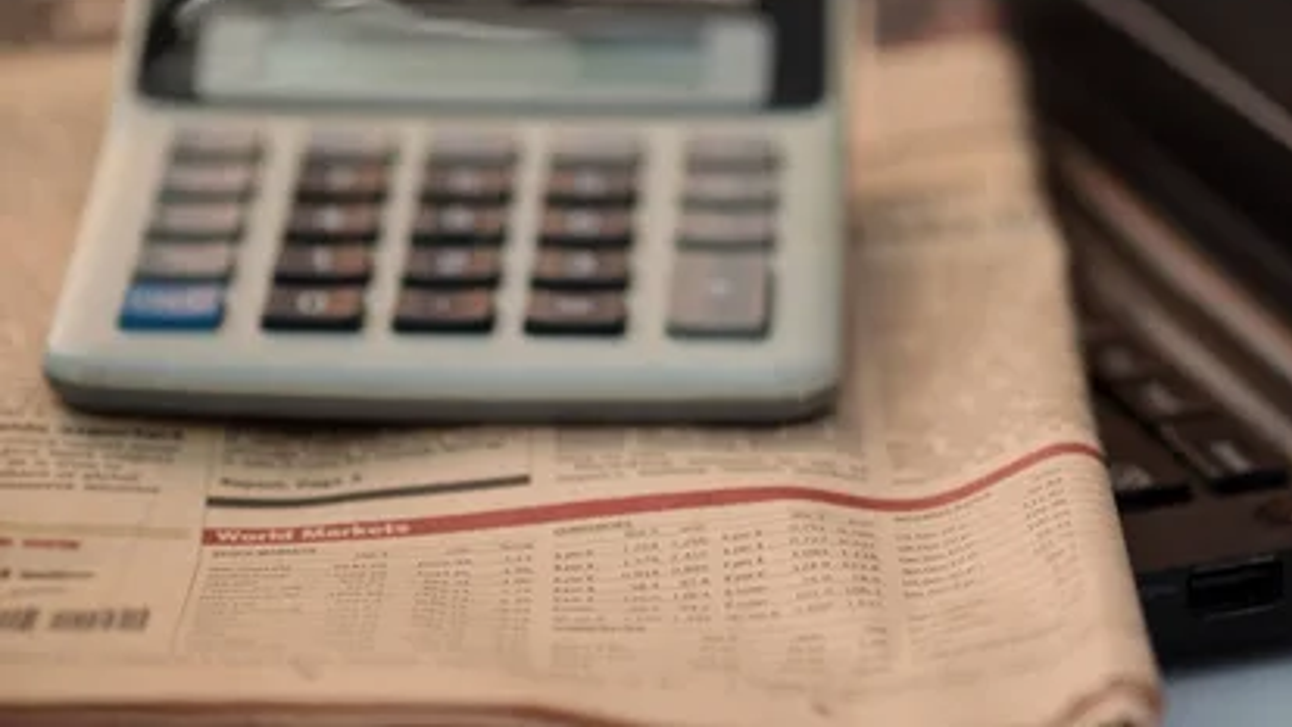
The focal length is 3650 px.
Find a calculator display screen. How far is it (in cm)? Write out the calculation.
Location: (488, 29)
Endpoints: (145, 29), (825, 35)
Size in the image = sqrt((825 - 145)^2 + (35 - 29)^2) = 680 px
Real size: about 9.7 cm
Distance from the camera = focal length * real size / size in the image = 3650 * 9.7 / 680 = 52.1 cm
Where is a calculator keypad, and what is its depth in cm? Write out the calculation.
Location: (463, 235)
Endpoints: (145, 241), (775, 235)
Size in the image = sqrt((775 - 145)^2 + (241 - 235)^2) = 630 px
Real size: about 8.5 cm
Distance from the camera = focal length * real size / size in the image = 3650 * 8.5 / 630 = 49.2 cm
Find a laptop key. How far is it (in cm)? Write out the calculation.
Location: (1224, 457)
Endpoints: (1159, 425), (1287, 482)
Size in the image = sqrt((1287 - 1159)^2 + (482 - 425)^2) = 140 px
Real size: about 1.9 cm
Distance from the camera = focal length * real size / size in the image = 3650 * 1.9 / 140 = 49.5 cm
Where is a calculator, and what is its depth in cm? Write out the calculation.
Location: (469, 182)
Endpoints: (88, 213), (844, 157)
Size in the image = sqrt((844 - 88)^2 + (213 - 157)^2) = 758 px
Real size: about 10.4 cm
Distance from the camera = focal length * real size / size in the image = 3650 * 10.4 / 758 = 50.1 cm
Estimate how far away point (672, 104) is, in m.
0.516
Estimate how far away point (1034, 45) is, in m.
0.583
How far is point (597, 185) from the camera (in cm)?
50.1
